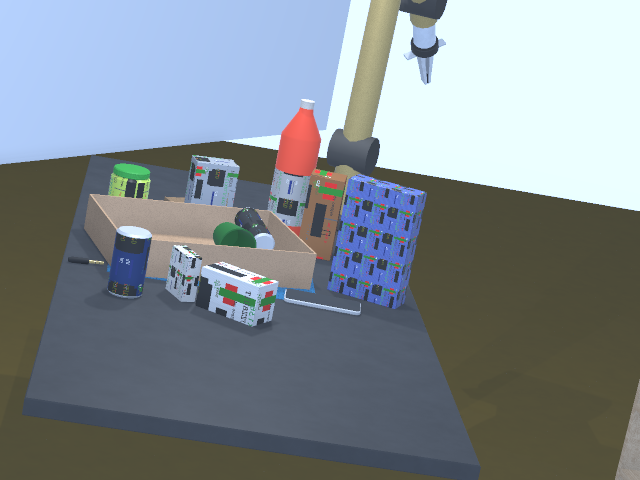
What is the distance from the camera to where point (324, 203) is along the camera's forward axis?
3673 mm

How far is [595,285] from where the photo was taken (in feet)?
22.175

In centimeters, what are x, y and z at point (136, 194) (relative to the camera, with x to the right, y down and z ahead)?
(-38.7, -9.6, 365.8)

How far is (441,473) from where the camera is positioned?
2.709m

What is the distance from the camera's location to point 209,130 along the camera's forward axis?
26.047ft

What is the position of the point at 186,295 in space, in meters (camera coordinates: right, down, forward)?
(-0.249, 0.104, 3.236)

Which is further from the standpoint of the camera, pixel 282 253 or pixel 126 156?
pixel 126 156

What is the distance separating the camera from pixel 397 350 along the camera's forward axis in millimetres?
3197

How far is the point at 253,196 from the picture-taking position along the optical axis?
4137mm

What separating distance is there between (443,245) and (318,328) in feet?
12.208

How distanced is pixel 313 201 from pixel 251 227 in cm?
17.1

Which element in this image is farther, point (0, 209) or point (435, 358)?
point (0, 209)

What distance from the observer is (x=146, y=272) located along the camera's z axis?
10.963ft

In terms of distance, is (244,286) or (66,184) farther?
(66,184)

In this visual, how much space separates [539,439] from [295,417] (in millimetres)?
2303

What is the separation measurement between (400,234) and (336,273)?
6.35 inches

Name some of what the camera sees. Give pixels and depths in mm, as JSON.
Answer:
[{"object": "can", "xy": [129, 262], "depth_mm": 3173}, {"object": "box", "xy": [183, 273], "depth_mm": 3229}]

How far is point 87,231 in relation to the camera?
3.561 m
